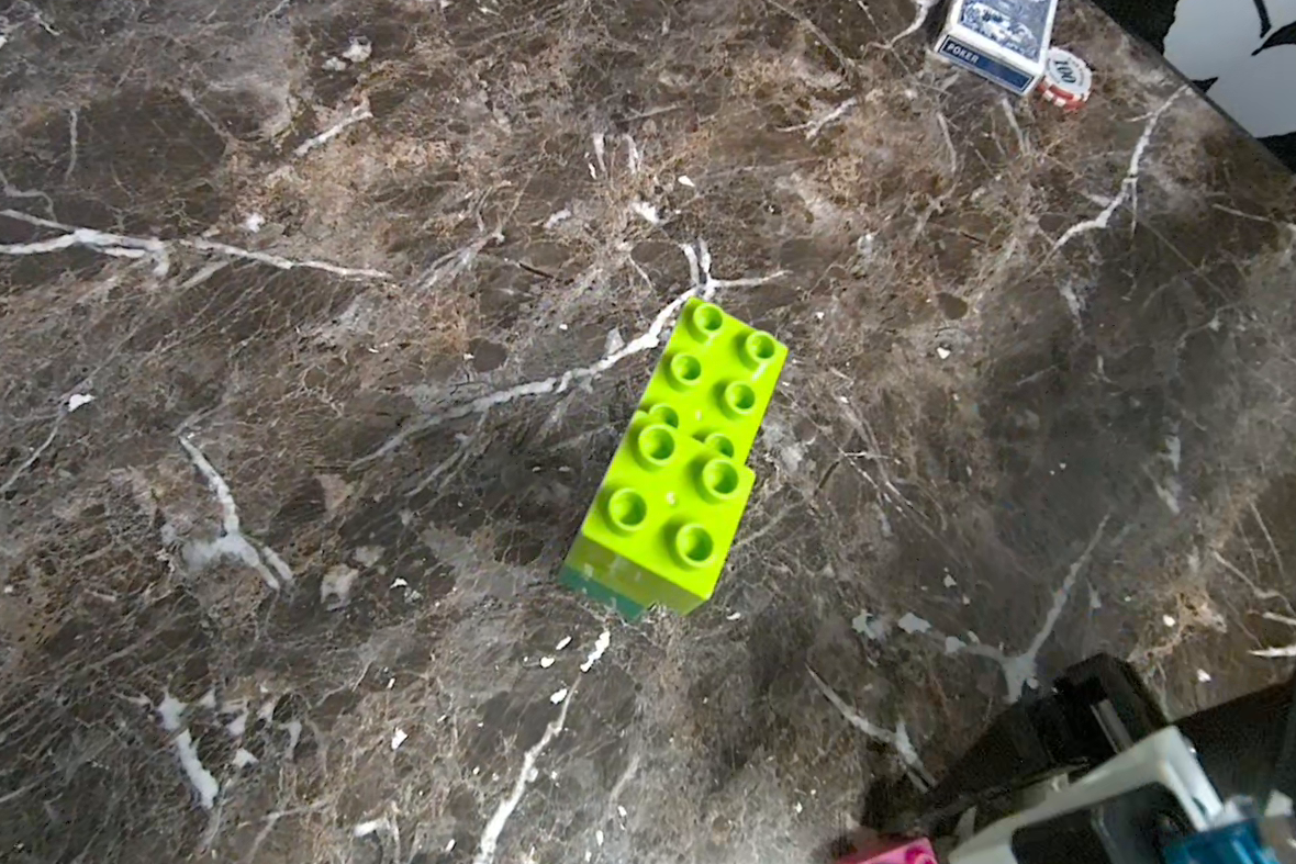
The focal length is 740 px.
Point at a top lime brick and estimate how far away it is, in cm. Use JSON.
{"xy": [719, 367], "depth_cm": 20.1}
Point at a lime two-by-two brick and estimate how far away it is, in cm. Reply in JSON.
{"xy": [668, 508], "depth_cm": 16.4}
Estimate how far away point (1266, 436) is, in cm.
41.2
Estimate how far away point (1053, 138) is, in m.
0.463
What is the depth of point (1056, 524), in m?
0.362
